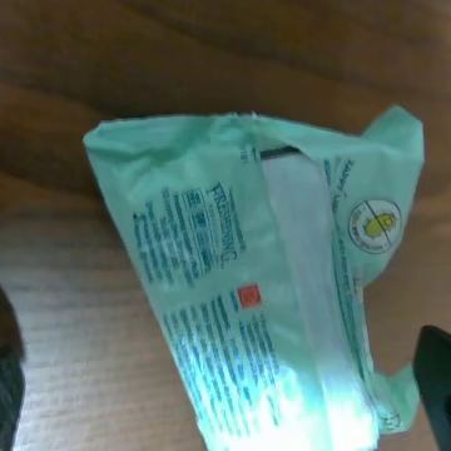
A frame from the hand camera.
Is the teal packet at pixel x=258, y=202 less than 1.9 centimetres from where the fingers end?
No
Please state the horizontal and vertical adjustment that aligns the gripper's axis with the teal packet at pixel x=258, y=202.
1.2 centimetres to the right / 3.8 centimetres up
